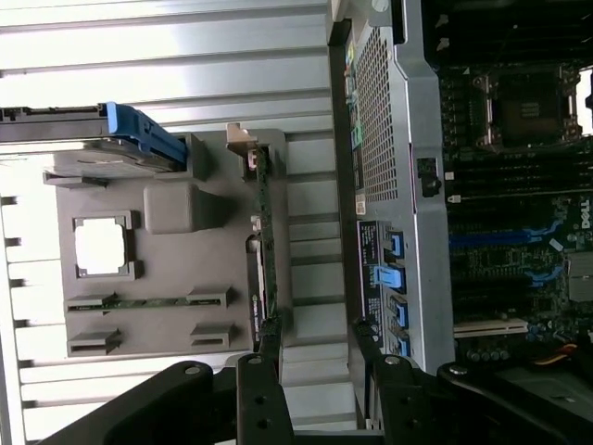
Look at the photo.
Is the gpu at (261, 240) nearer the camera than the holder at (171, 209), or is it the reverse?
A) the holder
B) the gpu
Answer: A)
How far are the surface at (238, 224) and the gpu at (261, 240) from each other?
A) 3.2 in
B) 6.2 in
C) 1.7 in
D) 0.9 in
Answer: A)
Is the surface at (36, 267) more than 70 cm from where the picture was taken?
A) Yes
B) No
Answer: B)
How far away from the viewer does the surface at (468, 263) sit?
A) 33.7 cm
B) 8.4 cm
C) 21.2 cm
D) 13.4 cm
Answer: A)
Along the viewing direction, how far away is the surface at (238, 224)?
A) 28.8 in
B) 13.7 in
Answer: B)
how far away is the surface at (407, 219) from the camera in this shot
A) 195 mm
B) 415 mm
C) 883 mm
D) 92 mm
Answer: A)
